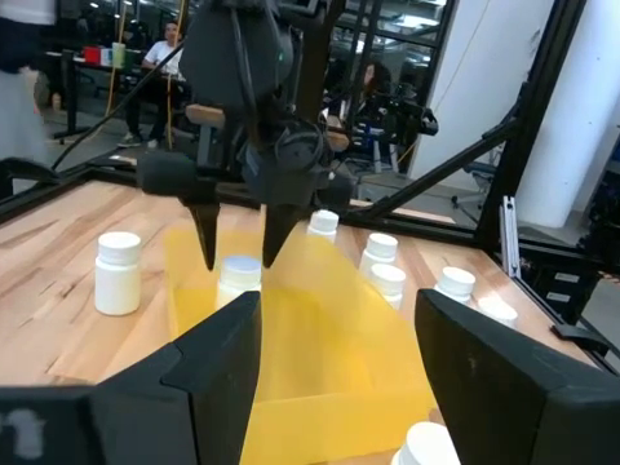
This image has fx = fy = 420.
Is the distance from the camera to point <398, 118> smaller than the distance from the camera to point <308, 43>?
nope

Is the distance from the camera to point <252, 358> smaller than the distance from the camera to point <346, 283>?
yep

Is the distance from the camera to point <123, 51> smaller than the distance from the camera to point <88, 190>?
nope

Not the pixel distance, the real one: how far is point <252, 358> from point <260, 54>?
about 21.1 cm

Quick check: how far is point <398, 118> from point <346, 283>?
about 295.1 cm

